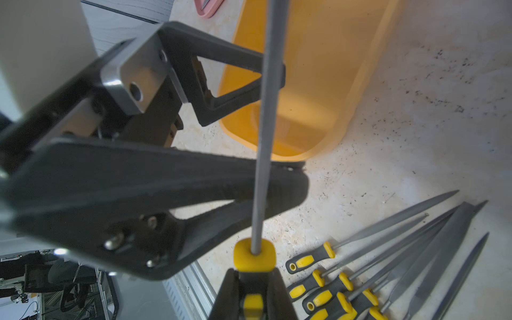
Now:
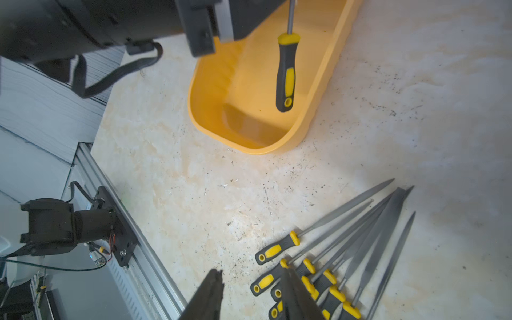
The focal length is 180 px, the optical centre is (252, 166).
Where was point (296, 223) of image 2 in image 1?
[331, 234]
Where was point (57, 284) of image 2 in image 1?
hidden
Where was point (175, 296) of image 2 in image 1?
[209, 291]
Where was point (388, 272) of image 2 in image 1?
[447, 301]
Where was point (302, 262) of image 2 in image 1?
[338, 277]
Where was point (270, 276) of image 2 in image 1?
[302, 286]
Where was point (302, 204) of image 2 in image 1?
[338, 213]
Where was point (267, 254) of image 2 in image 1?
[299, 264]
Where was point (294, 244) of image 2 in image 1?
[329, 256]
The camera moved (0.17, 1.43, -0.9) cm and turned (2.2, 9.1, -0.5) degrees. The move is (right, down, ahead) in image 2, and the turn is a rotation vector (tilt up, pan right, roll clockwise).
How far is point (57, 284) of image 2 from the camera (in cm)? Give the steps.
In image 1: hidden, so can't triangulate
Depth by eye ≈ 55.3 cm
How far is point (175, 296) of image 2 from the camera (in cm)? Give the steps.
In image 1: (209, 291)
Lens distortion: small, but non-square pixels can throw off triangulation
Depth by eye ≈ 30.9 cm
